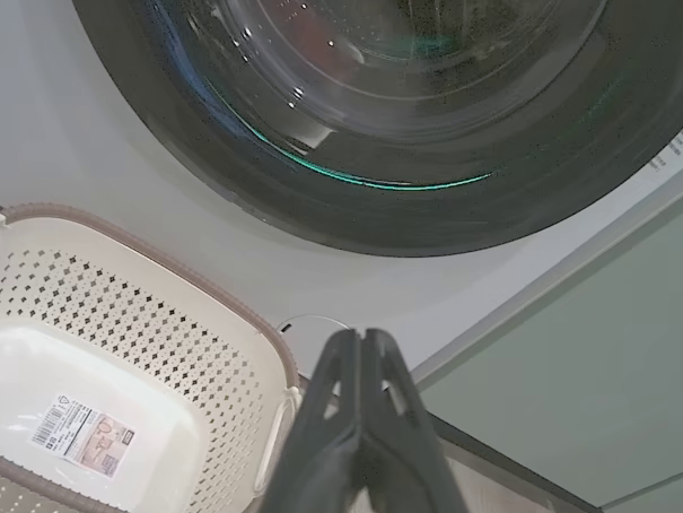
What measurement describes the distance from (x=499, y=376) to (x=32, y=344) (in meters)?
0.51

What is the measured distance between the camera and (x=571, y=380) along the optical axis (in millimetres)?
649

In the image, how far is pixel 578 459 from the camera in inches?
29.87

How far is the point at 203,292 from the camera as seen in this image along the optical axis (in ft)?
1.79

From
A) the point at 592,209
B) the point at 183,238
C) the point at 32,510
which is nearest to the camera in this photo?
the point at 32,510

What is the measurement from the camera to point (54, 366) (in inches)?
21.78

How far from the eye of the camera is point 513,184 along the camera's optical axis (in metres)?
0.46

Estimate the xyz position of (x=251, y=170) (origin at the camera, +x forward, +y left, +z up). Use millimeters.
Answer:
(488, 78, 74)

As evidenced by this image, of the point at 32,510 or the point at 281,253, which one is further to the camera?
the point at 281,253

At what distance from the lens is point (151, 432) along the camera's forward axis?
1.870 feet

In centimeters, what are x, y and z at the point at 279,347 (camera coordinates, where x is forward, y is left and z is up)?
(54.8, 6.1, -9.0)

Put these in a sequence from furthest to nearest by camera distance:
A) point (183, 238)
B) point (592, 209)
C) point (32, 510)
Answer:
1. point (183, 238)
2. point (592, 209)
3. point (32, 510)

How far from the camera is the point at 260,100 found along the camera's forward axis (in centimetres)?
47.2

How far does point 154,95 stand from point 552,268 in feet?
1.30

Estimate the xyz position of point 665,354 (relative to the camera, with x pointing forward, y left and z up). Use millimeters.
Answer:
(604, -370, -112)

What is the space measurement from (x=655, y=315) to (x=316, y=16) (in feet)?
1.48

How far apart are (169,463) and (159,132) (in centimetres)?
32.5

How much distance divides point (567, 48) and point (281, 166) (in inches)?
9.74

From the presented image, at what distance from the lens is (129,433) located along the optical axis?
556mm

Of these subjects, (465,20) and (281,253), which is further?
(281,253)

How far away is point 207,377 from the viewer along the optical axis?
59.1cm

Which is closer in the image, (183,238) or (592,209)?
(592,209)

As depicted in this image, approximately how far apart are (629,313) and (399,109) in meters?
0.33
